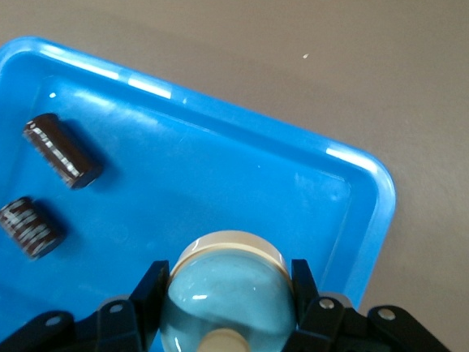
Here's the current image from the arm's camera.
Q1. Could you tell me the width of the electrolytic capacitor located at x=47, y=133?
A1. Approximately 1.0 inches.

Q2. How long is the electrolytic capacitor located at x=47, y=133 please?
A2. Approximately 2.6 inches.

